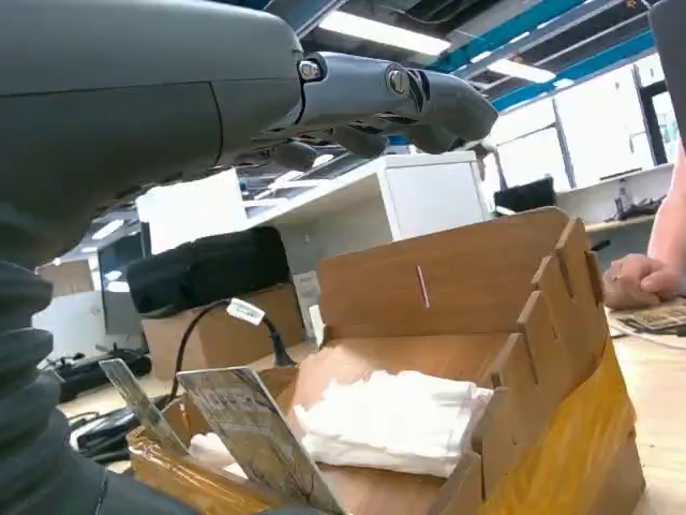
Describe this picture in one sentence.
A dark grey robot hand reaches over an open cardboard box holding a white, cloth-like bundle, with patterned cards standing at its near left side and a person's hand resting at the right.
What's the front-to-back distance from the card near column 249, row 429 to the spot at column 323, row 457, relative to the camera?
Something like 8.5 cm.
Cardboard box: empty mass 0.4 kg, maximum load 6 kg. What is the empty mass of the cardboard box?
0.4 kg
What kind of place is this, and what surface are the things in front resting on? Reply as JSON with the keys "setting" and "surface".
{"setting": "indoor office or workshop", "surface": "light-coloured table"}
